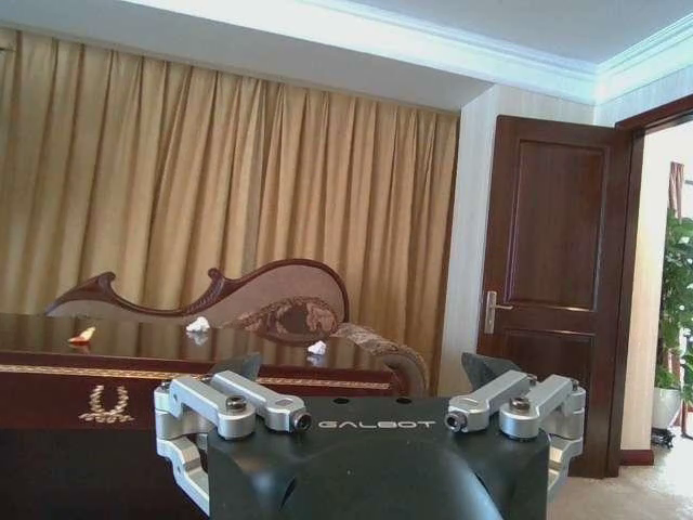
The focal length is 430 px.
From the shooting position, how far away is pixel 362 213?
3.246 metres

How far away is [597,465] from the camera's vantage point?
7.916 feet

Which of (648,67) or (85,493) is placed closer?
(85,493)

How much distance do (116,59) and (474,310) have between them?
2.866 m

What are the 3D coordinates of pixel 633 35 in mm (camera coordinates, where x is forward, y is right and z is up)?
(2342, 1628, 1268)

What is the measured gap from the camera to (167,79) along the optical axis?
2.914m

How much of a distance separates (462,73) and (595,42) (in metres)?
0.776

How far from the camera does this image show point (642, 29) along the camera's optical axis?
2.286 meters

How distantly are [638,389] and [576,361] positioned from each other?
632mm

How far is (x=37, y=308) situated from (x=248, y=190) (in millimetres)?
1566

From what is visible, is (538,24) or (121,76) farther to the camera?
(121,76)

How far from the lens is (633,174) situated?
2479 millimetres

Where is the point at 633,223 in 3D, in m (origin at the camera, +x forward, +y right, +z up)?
(2.474, 1.721, 0.230)

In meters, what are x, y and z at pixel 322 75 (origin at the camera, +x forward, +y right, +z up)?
(2.782, -0.129, 1.235)

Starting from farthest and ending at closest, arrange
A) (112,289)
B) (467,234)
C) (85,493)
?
(467,234)
(112,289)
(85,493)

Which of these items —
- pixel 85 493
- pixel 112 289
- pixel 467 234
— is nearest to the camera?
pixel 85 493

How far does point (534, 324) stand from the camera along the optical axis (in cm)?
241.6

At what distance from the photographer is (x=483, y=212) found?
8.434 ft

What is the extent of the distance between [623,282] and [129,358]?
2617 mm

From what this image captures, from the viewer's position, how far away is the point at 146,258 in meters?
2.848

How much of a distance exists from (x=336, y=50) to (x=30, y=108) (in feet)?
6.596

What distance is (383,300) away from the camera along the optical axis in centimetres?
329.0
